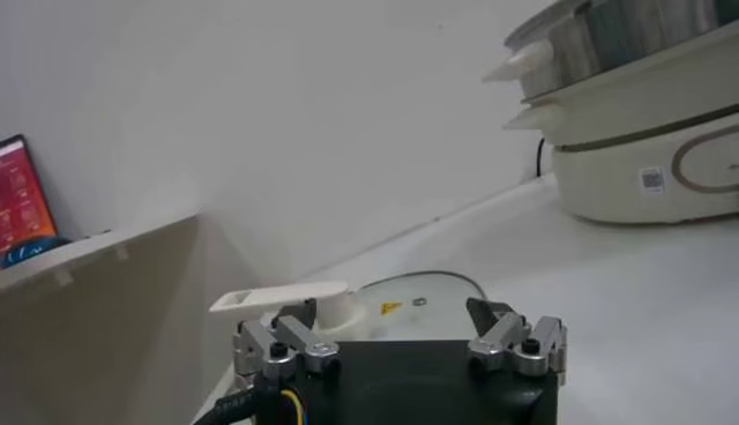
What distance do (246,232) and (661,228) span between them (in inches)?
25.67

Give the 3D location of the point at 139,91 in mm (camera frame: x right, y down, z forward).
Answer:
(-430, -236, 703)

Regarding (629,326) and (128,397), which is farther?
(128,397)

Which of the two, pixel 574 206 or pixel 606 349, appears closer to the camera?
pixel 606 349

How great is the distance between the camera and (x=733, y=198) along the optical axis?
28.3 cm

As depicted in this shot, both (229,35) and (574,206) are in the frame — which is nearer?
(574,206)

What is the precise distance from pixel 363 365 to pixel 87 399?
0.963m

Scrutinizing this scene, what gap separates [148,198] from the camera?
0.743 m

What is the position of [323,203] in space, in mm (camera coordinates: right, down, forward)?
(-88, -28, 736)

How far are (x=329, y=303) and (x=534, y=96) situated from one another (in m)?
0.292

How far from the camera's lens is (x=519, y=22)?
67.3 centimetres

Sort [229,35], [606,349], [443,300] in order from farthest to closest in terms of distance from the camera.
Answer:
[229,35] > [443,300] > [606,349]

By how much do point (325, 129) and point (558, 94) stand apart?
44.5cm

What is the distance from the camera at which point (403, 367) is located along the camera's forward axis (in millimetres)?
156

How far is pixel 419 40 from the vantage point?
67.6 cm

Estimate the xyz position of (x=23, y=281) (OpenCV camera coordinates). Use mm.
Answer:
(-374, 67, 408)

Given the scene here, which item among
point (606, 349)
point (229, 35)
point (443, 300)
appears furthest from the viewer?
point (229, 35)

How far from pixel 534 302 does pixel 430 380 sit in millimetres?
208

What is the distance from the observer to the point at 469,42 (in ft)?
2.216

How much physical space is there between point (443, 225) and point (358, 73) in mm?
314

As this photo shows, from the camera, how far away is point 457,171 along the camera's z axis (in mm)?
716

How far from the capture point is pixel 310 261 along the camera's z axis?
0.760 meters

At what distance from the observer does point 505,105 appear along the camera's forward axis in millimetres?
693
